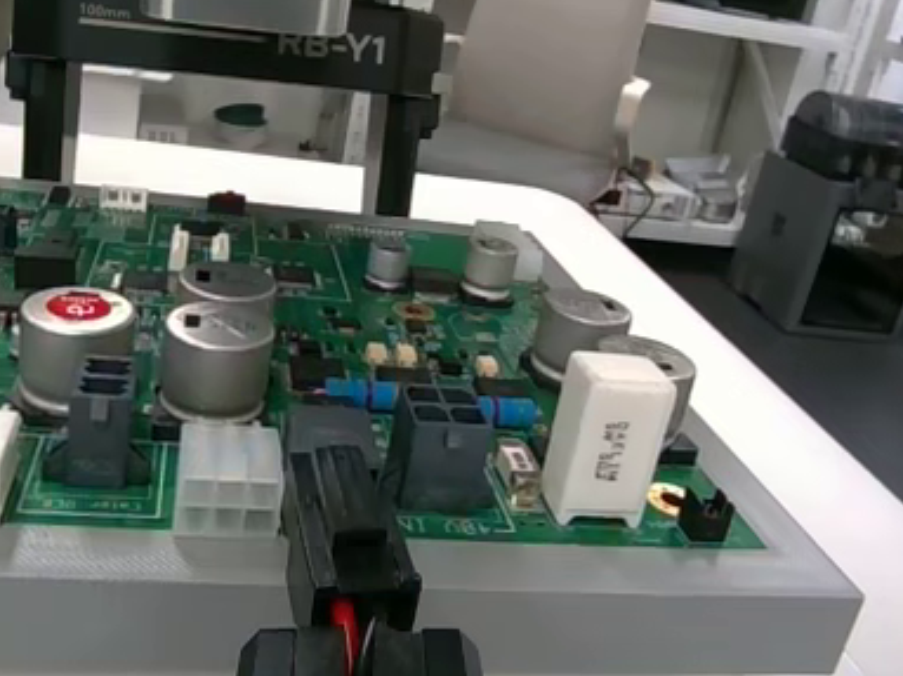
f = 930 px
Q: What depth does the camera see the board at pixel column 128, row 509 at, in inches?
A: 5.0
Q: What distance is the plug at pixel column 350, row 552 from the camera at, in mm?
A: 109
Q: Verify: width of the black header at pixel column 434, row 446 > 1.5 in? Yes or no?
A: No
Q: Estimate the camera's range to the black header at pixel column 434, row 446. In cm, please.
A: 13.5
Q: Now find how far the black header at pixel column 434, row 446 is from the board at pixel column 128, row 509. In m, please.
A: 0.044
